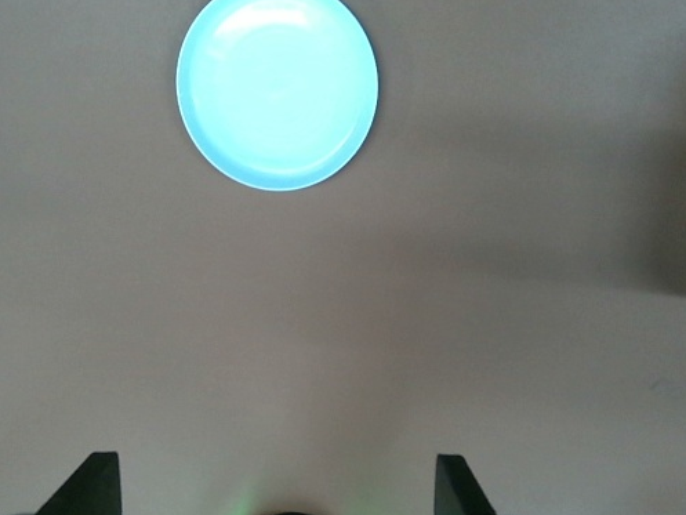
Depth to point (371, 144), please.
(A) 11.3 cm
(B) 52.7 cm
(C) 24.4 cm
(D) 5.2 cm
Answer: B
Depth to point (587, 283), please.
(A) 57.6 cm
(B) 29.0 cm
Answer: A
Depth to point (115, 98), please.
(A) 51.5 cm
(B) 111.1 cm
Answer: A
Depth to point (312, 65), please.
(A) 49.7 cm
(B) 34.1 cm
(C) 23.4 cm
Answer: A
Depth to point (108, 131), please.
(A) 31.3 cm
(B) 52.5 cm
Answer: B
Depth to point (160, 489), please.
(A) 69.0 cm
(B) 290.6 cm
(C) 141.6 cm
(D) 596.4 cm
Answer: A
